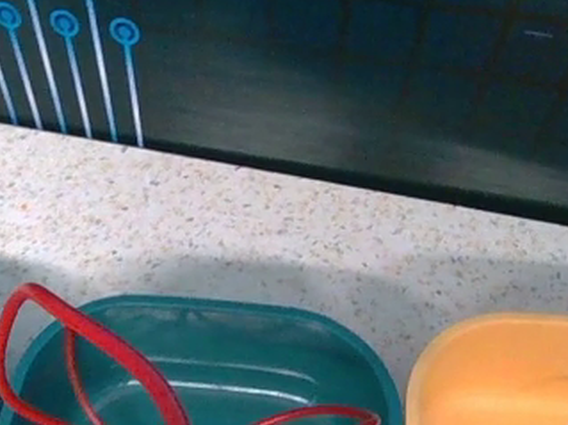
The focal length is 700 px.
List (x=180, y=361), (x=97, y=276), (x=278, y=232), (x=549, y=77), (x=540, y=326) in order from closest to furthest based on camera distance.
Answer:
(x=540, y=326) → (x=180, y=361) → (x=549, y=77) → (x=97, y=276) → (x=278, y=232)

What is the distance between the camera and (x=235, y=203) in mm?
432

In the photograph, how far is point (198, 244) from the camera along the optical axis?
1.348 ft

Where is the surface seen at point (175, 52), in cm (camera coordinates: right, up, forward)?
(-6.2, 9.0, 40.0)

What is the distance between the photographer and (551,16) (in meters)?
0.346

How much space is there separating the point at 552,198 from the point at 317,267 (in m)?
0.143

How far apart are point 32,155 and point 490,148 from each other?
0.281m

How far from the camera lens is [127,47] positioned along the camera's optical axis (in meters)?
0.403

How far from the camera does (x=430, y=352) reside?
0.301 m

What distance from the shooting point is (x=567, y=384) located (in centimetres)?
34.2

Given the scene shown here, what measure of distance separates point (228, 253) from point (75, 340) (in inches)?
4.84

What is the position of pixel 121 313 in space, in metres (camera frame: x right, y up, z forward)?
(-0.074, -0.046, 0.311)

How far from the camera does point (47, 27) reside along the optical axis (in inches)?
15.90

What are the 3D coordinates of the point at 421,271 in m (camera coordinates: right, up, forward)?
(0.077, -0.034, 0.407)

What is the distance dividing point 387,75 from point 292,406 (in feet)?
0.590

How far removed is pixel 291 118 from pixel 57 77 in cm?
14.7

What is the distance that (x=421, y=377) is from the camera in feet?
0.961

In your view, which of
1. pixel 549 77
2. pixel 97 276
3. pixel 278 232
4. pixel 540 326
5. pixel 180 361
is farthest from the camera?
pixel 278 232

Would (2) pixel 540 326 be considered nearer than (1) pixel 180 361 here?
Yes

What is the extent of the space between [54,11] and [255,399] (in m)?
0.243

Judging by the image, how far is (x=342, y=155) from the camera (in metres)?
0.435

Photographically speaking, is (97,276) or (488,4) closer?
(488,4)

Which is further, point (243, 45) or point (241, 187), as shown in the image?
point (241, 187)
